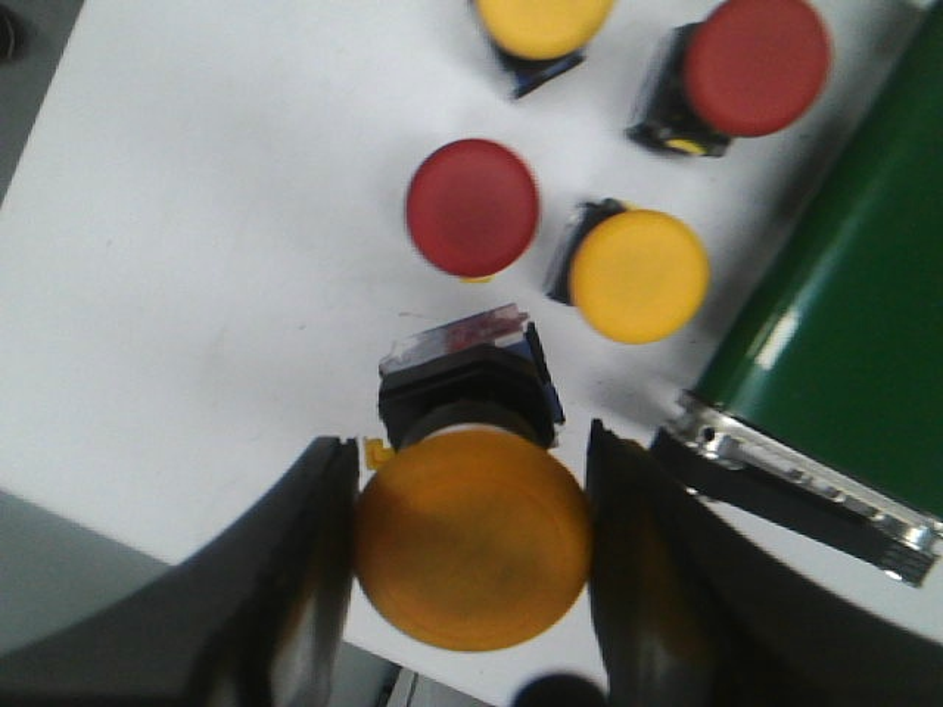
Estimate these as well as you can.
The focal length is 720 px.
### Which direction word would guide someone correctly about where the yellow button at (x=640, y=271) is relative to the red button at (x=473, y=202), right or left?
right

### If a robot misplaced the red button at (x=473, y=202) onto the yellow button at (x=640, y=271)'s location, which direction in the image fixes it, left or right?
left

